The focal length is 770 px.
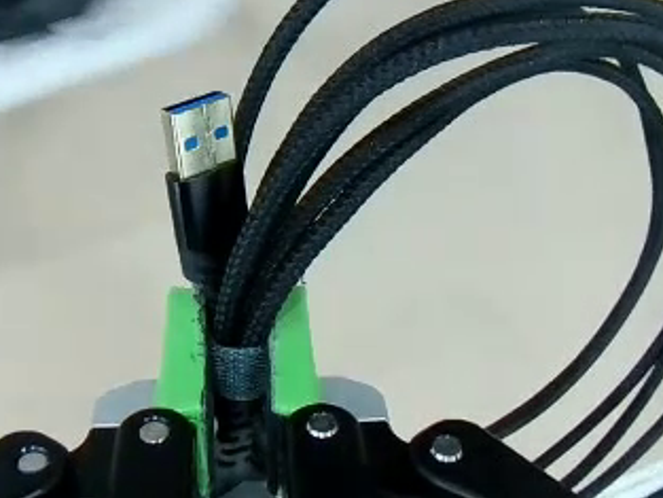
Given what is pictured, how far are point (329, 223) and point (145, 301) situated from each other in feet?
0.918

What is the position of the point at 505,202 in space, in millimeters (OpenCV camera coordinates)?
(97, -25, 419)

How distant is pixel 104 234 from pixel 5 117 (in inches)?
3.10

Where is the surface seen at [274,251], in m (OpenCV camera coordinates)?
(-0.010, 0.000, 0.137)

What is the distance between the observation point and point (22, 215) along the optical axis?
36.9 centimetres

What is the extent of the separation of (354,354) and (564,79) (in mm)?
192

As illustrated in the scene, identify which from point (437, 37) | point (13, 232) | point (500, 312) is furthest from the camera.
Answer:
point (500, 312)

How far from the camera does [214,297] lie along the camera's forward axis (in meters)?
0.142

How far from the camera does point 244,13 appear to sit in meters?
0.358

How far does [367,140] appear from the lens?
138 mm

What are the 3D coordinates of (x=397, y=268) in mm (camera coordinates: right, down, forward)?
(36, 11, 419)

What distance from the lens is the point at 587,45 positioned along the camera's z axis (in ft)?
0.451

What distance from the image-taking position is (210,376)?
14.0cm

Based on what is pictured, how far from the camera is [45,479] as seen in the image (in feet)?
0.330

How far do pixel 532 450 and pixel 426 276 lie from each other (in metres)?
0.153

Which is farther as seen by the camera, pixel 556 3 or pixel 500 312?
pixel 500 312

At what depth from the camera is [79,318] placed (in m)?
0.394

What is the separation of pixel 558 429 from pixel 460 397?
0.263 feet

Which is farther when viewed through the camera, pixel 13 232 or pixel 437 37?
pixel 13 232

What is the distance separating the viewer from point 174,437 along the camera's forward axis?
11.0 centimetres

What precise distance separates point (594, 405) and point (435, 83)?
0.245m

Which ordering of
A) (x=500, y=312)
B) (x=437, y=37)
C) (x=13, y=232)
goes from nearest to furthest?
(x=437, y=37)
(x=13, y=232)
(x=500, y=312)

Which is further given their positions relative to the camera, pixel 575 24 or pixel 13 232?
pixel 13 232
